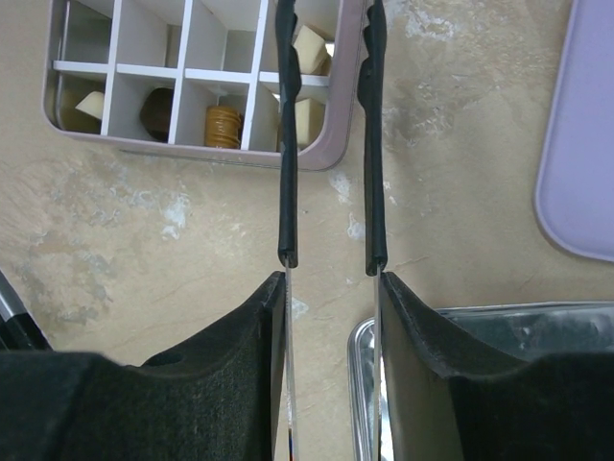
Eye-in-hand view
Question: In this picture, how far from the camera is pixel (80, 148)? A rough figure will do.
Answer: Roughly 33 cm.

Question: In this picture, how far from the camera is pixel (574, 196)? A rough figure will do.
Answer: Roughly 23 cm.

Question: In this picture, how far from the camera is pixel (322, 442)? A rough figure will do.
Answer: Roughly 28 cm.

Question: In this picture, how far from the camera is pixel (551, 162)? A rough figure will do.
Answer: Roughly 24 cm.

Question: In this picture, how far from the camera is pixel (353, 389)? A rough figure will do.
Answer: Roughly 27 cm.

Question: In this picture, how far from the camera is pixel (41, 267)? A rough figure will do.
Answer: Roughly 34 cm.

